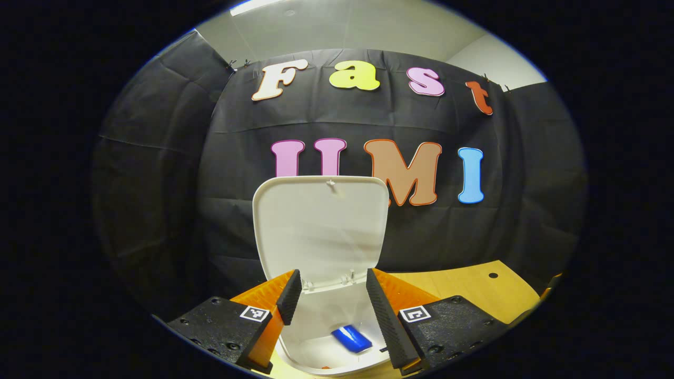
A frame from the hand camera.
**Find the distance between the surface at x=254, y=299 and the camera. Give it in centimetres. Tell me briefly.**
Roughly 7.4 centimetres.

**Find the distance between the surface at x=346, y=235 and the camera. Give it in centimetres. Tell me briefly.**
Roughly 21.5 centimetres.

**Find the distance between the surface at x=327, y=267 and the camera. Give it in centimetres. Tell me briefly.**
Roughly 21.6 centimetres.

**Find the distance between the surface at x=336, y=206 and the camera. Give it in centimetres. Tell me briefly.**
Roughly 19.7 centimetres.

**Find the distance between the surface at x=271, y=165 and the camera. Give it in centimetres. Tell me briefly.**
Roughly 64.6 centimetres.

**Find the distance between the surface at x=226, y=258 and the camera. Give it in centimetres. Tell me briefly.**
Roughly 68.2 centimetres.

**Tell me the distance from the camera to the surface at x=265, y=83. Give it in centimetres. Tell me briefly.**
Roughly 62.5 centimetres.

